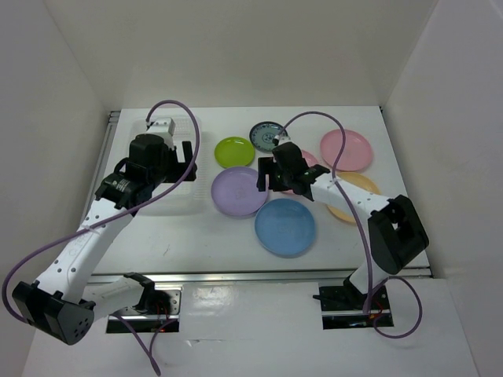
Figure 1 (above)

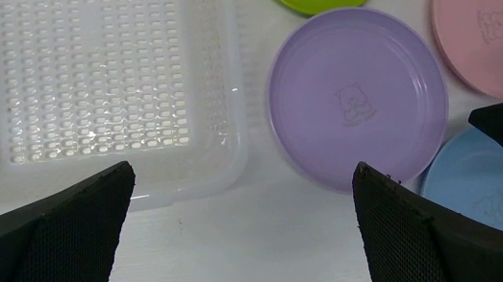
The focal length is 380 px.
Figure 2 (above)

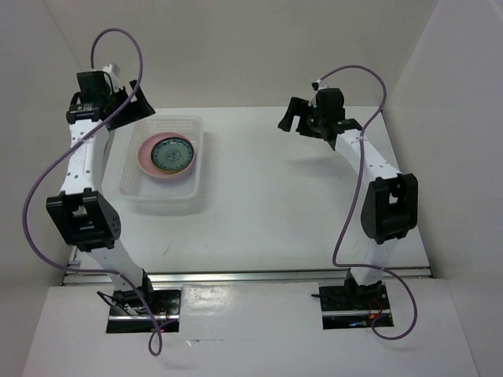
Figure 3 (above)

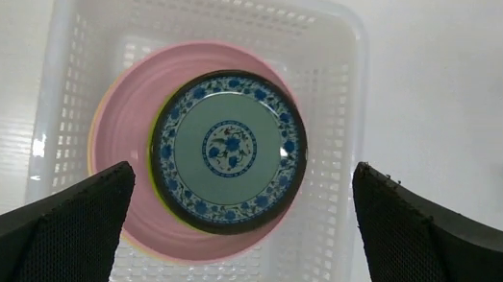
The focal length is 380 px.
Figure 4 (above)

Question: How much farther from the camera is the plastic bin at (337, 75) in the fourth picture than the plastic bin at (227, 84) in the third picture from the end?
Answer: 6.9 centimetres

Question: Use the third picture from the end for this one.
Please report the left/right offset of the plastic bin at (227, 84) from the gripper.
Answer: Left 1.7 centimetres

